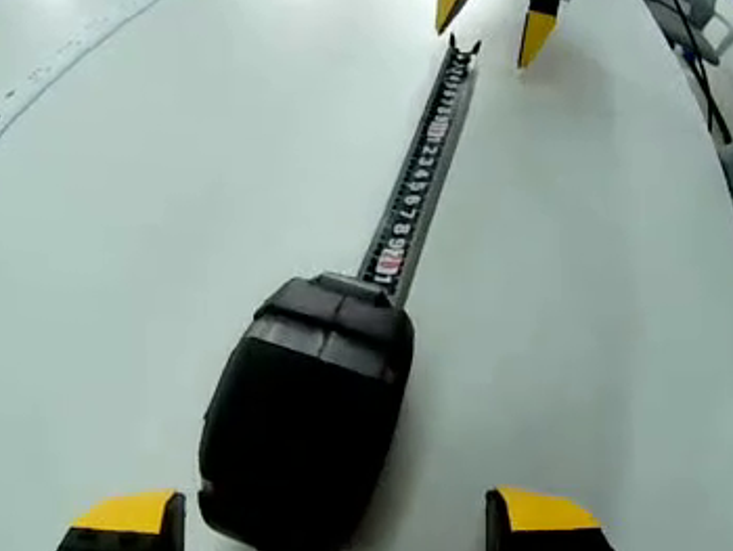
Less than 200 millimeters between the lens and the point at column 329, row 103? no
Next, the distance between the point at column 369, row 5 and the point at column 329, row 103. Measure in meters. 0.176 meters
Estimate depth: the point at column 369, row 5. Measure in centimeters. 37.4 centimeters
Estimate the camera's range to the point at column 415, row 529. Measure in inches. 6.3 inches
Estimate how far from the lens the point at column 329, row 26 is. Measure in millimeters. 344 millimeters
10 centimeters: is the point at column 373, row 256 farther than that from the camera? yes
